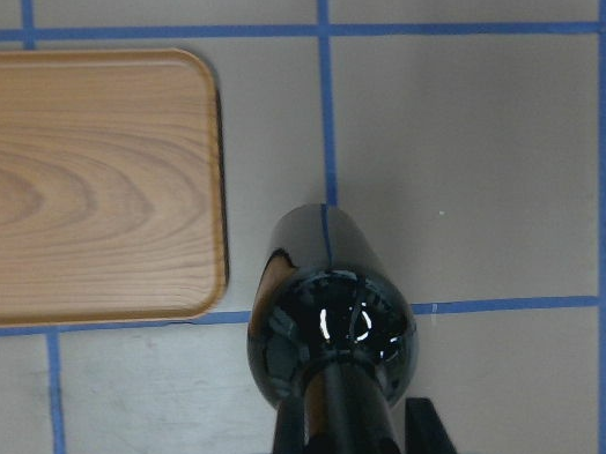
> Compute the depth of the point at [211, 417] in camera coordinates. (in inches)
roughly 18.3 inches
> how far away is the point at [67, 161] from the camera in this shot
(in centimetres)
roughly 45.1 centimetres
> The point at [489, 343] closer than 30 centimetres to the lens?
no
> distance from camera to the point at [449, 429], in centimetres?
roughly 47.5 centimetres
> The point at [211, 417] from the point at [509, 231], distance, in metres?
roughly 0.309 metres
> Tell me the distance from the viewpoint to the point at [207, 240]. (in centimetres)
roughly 45.8 centimetres
